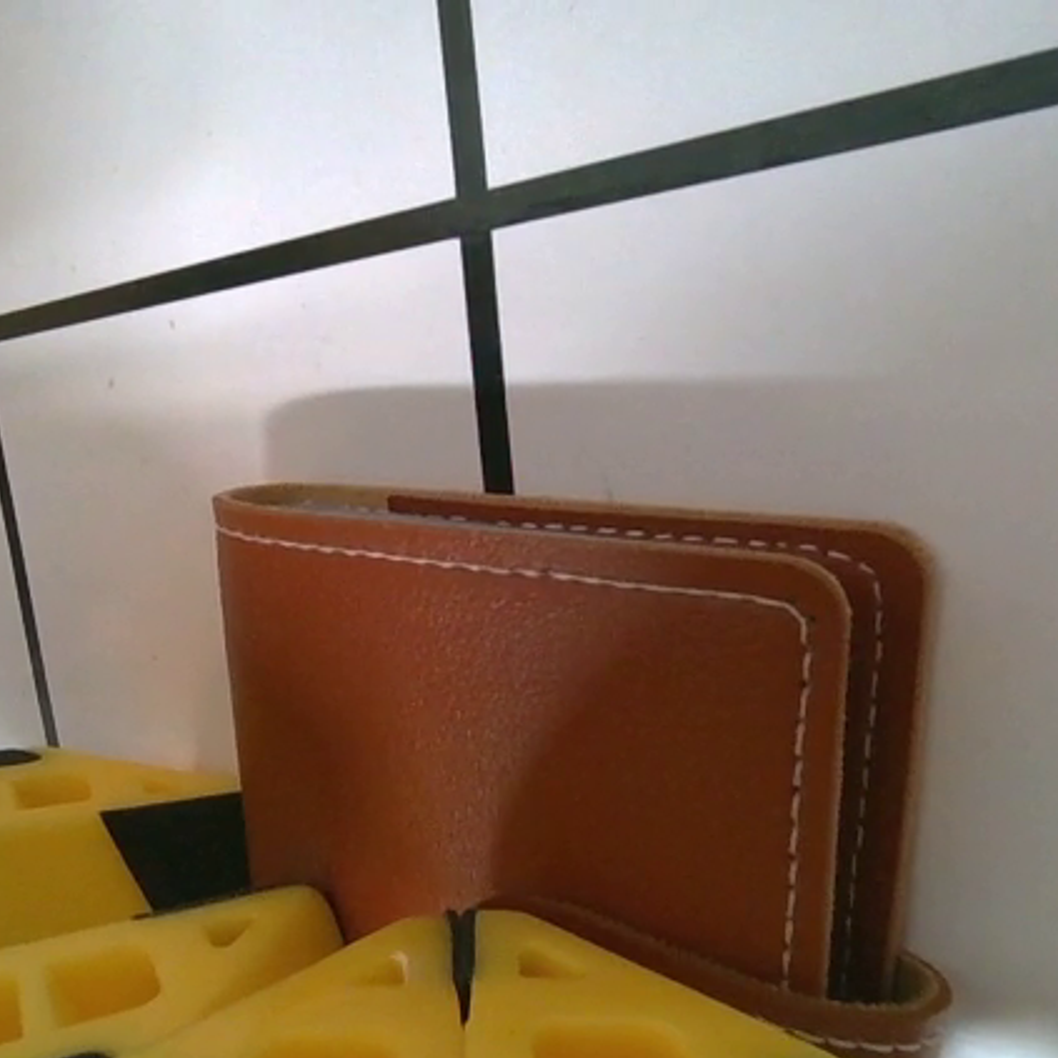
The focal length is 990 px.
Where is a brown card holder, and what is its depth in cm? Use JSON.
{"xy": [621, 724], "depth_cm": 8.6}
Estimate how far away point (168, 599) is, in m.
0.15
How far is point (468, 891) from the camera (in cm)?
10.3
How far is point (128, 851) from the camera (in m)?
0.13
